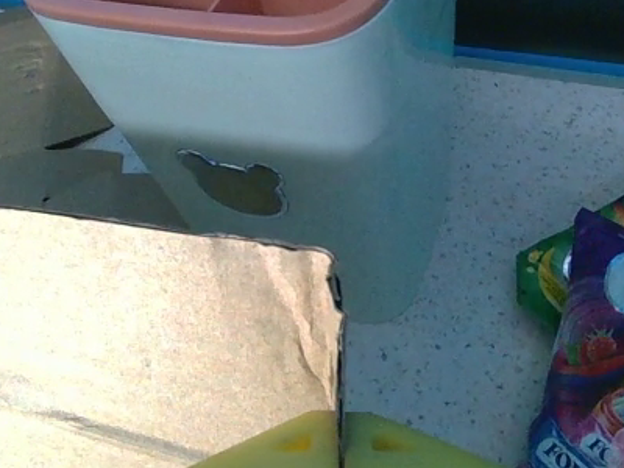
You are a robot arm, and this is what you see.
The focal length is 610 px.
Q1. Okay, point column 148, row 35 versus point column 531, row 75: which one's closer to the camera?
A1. point column 148, row 35

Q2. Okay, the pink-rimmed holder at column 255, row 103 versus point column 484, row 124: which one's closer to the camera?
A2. pink-rimmed holder at column 255, row 103

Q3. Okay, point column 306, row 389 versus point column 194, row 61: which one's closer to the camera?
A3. point column 306, row 389

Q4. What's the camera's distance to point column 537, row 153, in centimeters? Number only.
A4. 36.8

